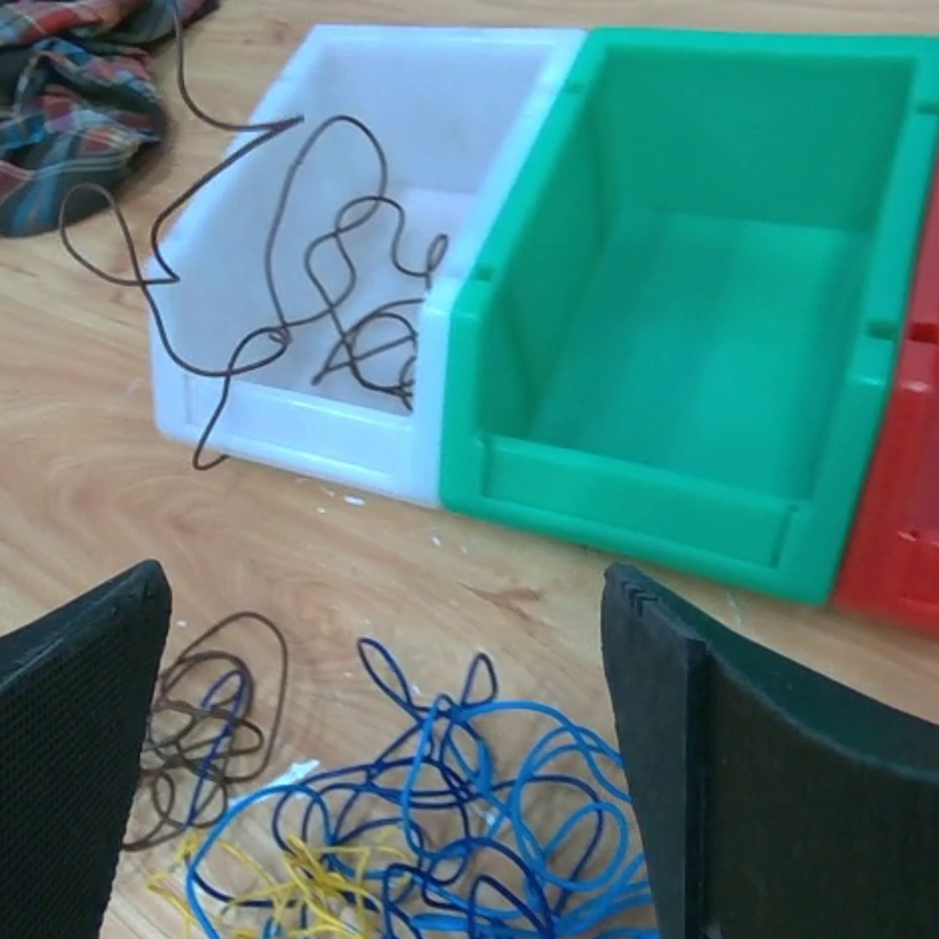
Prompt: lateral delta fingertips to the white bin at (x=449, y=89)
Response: From here, 17 mm right.

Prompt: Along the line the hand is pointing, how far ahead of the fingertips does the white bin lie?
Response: About 266 mm along the axis.

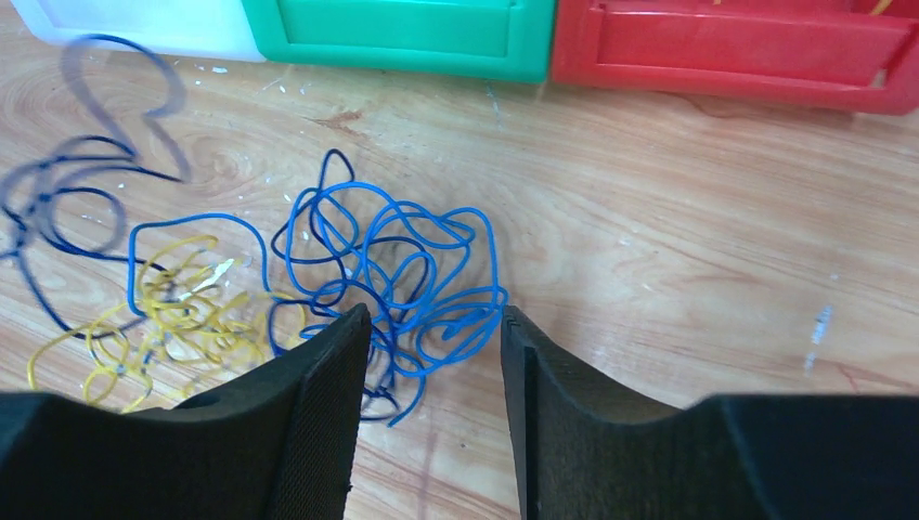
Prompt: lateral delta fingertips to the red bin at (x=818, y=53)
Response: From here, 122 mm right.

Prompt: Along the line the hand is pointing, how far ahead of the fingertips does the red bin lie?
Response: About 64 mm along the axis.

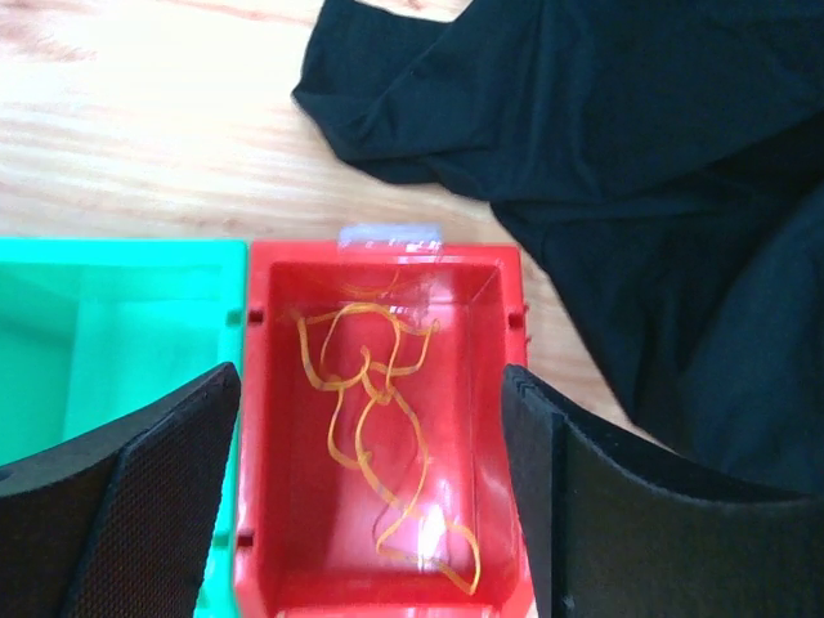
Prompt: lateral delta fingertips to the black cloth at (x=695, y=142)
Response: From here, 141 mm right.

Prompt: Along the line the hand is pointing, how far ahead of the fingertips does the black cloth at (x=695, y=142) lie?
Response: About 134 mm along the axis.

